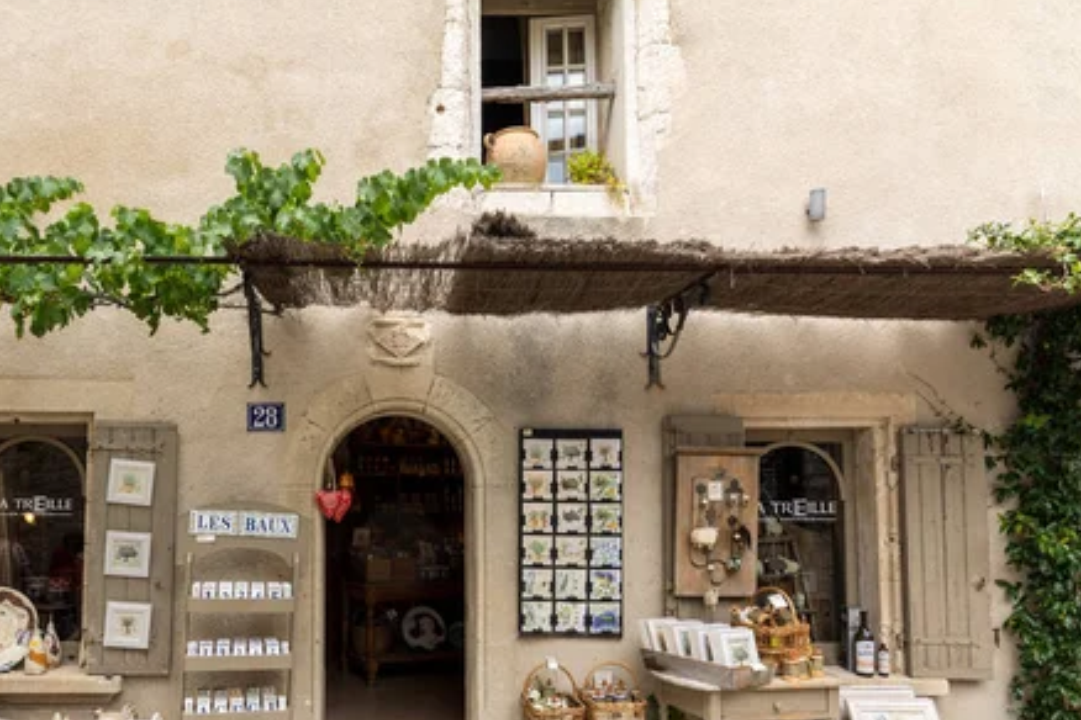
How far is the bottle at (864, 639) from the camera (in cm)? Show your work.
Edges: (864, 611), (864, 675)
Real size ≈ 37.8 cm
Size in pixels = 675 - 611 = 64 px
Focal length ≈ 780 px
Depth = focal length * real size / size in pixels = 780 * 37.8 / 64 = 460.7 cm
